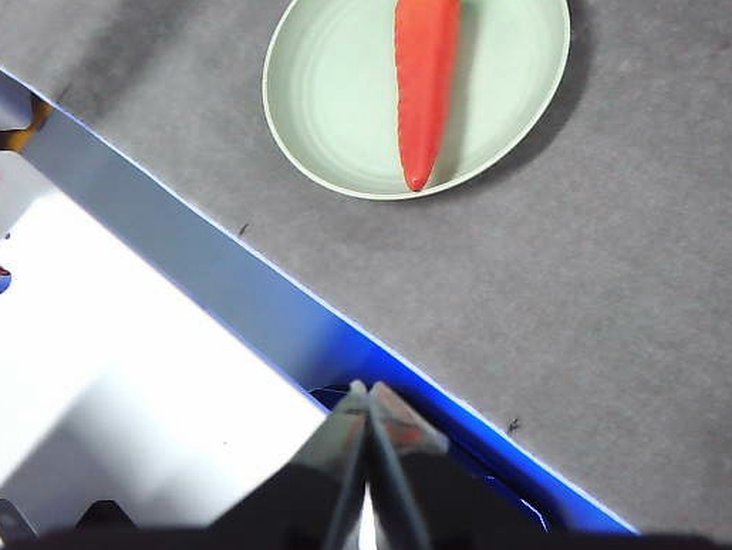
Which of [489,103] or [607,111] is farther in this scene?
[489,103]

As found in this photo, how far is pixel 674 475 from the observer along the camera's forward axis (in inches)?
12.41

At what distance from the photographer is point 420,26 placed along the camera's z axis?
1.300 ft

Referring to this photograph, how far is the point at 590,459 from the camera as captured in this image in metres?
0.329

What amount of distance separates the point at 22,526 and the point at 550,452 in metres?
0.336

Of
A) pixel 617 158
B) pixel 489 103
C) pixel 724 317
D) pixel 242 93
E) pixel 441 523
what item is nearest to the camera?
pixel 441 523

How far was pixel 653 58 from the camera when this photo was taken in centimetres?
38.0

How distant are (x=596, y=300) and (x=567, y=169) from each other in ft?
0.265

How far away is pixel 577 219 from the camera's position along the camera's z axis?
0.367m

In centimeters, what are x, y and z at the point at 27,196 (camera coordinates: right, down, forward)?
(-26.5, -6.1, 50.7)

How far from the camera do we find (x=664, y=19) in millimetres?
386

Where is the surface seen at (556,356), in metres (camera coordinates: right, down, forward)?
(0.104, 0.044, 0.349)

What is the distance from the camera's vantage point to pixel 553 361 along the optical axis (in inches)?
13.72

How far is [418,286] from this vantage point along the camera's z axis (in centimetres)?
38.6

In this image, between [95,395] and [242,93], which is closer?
[95,395]

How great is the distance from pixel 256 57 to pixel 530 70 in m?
0.202

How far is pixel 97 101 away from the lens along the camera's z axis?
0.512 meters

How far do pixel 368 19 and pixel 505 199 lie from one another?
0.560ft

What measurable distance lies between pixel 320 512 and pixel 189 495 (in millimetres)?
342

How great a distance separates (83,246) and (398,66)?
26.4 cm

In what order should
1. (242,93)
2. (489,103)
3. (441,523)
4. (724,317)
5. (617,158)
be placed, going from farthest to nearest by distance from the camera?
(242,93), (489,103), (617,158), (724,317), (441,523)

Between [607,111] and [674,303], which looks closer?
[674,303]

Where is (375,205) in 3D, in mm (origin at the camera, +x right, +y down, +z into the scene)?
(6, -45, 412)
